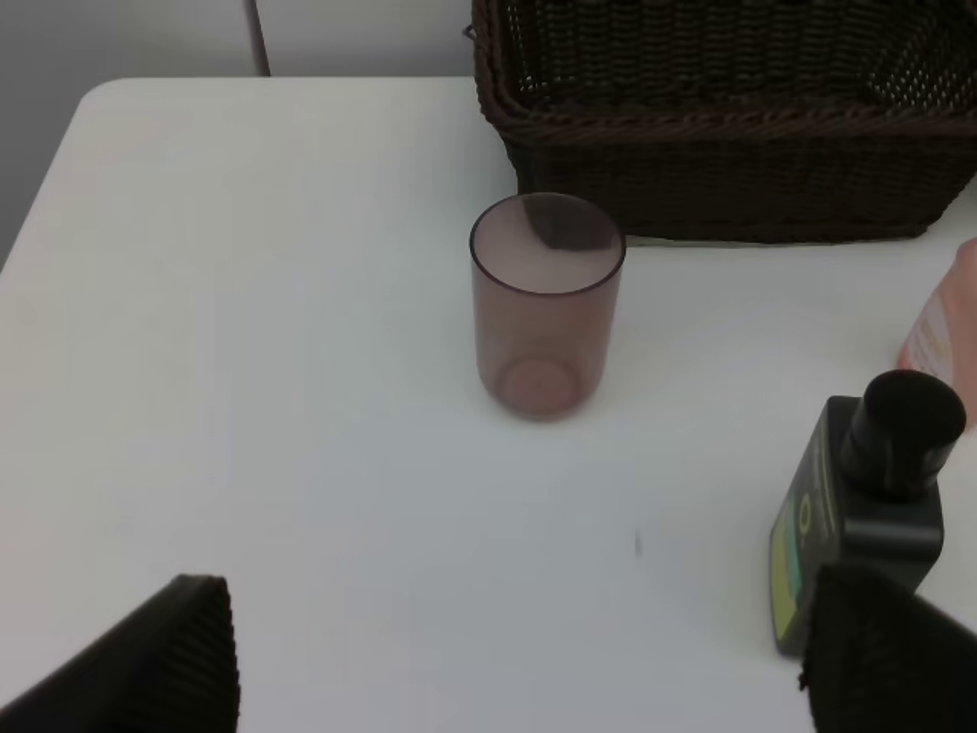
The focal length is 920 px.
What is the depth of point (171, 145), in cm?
60.4
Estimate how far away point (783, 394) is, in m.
0.48
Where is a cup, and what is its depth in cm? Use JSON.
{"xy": [544, 304], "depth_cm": 39.5}
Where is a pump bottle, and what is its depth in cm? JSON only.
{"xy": [869, 512], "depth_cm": 31.0}
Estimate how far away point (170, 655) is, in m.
0.10
